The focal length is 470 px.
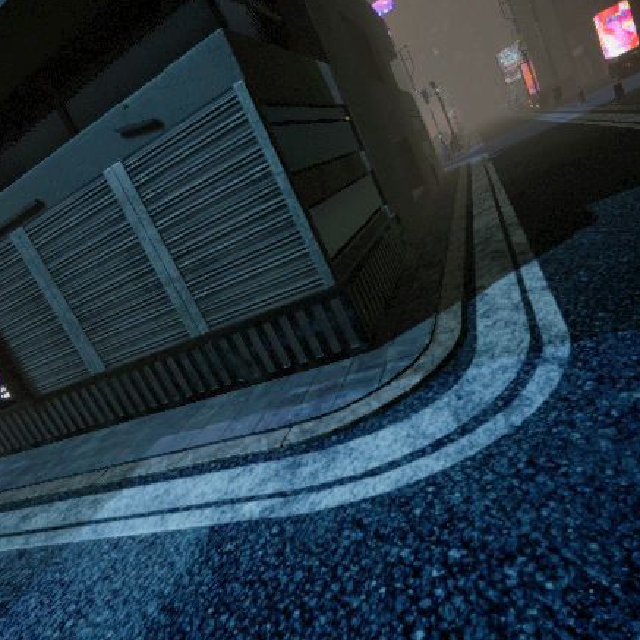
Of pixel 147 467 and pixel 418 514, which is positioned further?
pixel 147 467

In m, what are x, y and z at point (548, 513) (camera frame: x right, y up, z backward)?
(1.08, -0.92, -2.36)

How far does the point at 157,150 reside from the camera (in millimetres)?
4845

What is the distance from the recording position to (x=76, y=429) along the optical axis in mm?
6984

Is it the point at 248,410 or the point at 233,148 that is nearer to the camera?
the point at 233,148

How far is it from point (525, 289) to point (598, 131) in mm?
10215

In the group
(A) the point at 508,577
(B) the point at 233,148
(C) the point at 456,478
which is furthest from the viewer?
(B) the point at 233,148

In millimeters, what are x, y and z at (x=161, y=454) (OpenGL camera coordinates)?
(-1714, -1445, -4946)

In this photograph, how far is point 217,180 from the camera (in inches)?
189

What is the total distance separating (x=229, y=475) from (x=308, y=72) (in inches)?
211

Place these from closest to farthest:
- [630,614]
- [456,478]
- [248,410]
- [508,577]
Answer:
[630,614]
[508,577]
[456,478]
[248,410]

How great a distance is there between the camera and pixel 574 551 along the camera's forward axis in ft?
6.98

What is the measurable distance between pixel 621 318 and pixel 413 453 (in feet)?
6.31

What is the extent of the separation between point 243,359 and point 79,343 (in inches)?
98.9

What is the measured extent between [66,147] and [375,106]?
23.8 ft

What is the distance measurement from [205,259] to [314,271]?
1.28 meters

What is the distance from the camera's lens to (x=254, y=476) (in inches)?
150

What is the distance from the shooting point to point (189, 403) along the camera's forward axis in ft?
20.0

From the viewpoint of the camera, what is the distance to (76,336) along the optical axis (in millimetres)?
6225

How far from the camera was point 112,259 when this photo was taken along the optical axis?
556 centimetres

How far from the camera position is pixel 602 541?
2.12 meters

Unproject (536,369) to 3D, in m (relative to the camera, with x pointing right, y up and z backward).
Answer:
(1.55, -0.36, -3.54)

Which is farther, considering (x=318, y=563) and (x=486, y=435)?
(x=486, y=435)
